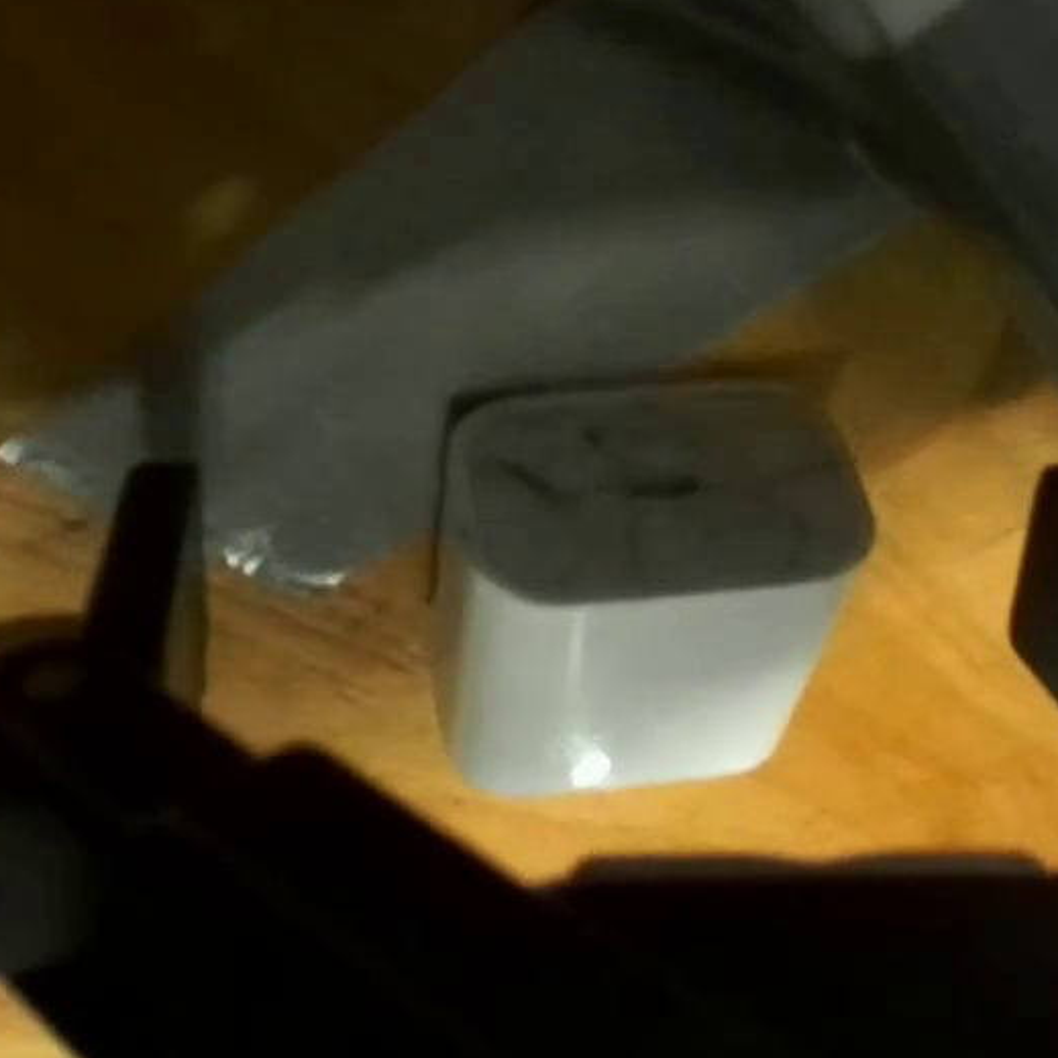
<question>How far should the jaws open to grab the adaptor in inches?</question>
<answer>1.7</answer>
